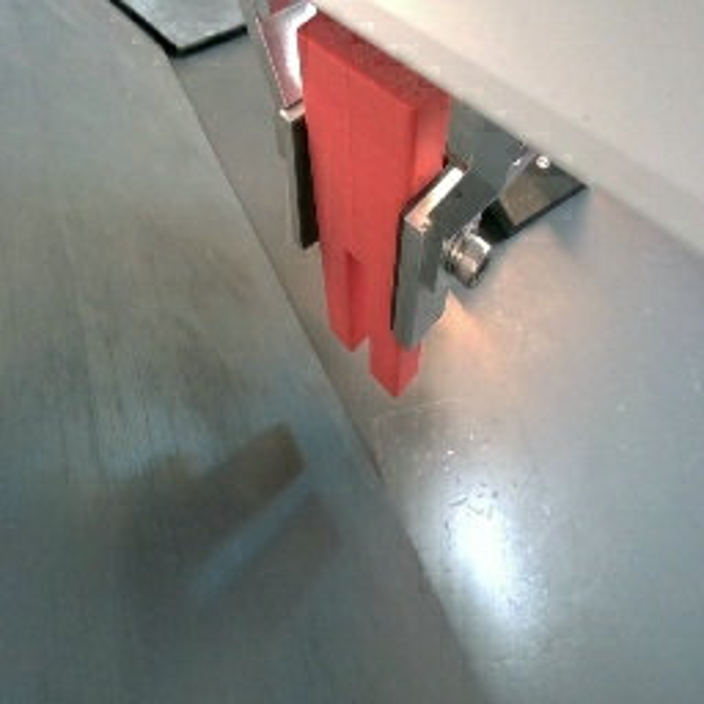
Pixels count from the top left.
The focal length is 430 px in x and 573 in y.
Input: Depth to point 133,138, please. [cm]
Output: Its depth is about 25.0 cm.
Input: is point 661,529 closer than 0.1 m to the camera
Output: no
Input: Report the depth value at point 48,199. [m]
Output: 0.172 m, roughly.
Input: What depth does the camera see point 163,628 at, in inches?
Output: 4.1 in from the camera.
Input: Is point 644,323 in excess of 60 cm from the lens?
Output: no
